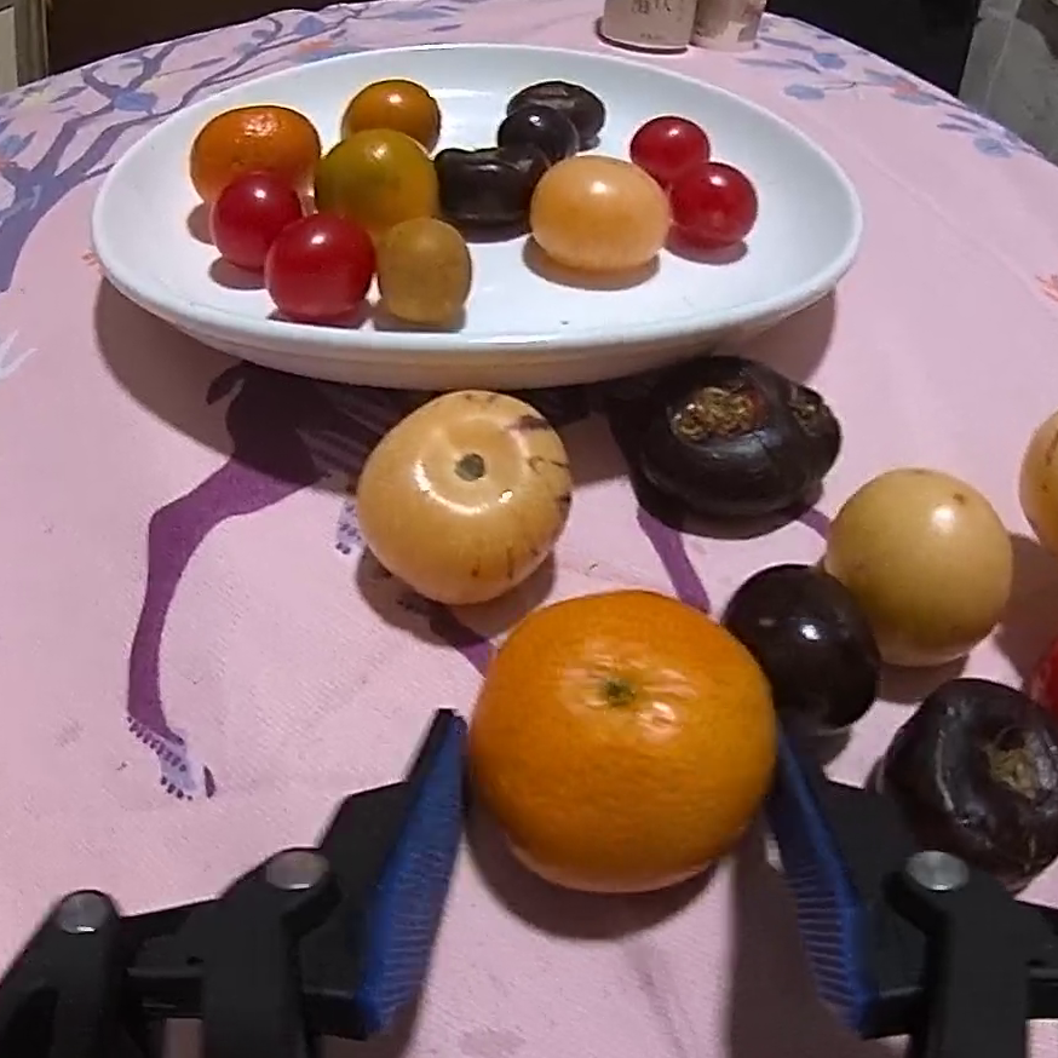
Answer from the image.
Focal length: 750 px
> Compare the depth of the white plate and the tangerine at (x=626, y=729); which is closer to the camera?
tangerine
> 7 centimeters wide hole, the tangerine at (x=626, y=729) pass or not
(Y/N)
Y
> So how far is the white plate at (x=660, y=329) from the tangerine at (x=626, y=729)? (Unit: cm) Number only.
8.9
